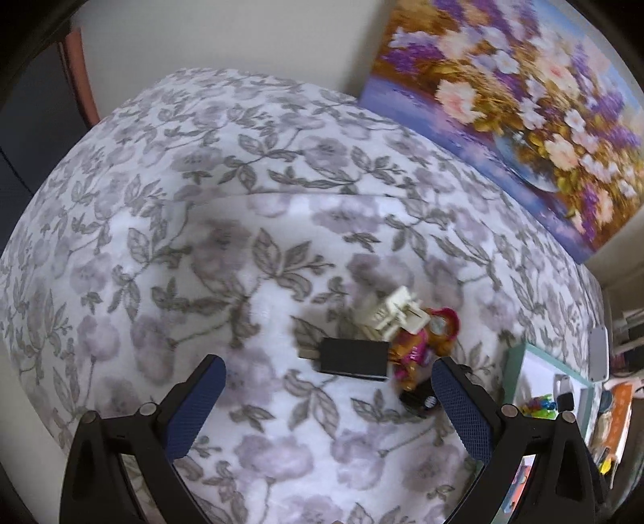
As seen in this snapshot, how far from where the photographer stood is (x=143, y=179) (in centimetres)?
23.3

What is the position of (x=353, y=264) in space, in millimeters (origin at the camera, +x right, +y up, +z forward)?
(27, 19, 238)

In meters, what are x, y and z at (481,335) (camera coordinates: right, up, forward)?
(0.176, -0.058, 0.236)

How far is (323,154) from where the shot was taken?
28.7cm

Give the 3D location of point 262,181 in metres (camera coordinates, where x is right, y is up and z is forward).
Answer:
(-0.072, 0.116, 0.257)

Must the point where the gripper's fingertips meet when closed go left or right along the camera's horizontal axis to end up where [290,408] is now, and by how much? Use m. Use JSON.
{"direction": "left", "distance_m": 0.029}

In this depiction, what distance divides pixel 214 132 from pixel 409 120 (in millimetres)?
312

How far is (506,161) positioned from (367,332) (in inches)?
15.21

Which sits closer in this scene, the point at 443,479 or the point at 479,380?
the point at 443,479

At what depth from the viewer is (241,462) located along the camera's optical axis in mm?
158

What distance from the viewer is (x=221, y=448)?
160 mm

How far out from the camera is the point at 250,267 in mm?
219

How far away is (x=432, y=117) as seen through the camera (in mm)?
314

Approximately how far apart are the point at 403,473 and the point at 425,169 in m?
0.38

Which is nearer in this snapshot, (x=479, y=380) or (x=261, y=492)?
(x=261, y=492)

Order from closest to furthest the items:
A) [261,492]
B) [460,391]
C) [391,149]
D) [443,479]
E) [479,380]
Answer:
1. [460,391]
2. [261,492]
3. [443,479]
4. [479,380]
5. [391,149]

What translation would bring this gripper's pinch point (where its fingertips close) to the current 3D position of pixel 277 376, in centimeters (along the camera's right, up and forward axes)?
(-4.0, -4.1, 6.1)

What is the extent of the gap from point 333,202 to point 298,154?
0.09 metres

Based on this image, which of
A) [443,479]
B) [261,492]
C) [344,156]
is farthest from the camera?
[344,156]

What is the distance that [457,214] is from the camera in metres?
0.27

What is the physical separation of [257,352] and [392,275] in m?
0.15

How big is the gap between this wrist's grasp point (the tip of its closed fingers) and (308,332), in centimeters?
8.0

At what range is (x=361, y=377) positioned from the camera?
166 mm

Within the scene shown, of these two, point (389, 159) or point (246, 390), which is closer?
point (246, 390)

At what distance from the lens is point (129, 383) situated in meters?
0.16

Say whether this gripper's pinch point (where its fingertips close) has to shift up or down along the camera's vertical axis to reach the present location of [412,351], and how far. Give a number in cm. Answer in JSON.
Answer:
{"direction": "down", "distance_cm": 2.2}

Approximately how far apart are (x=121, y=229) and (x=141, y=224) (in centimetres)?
3.0
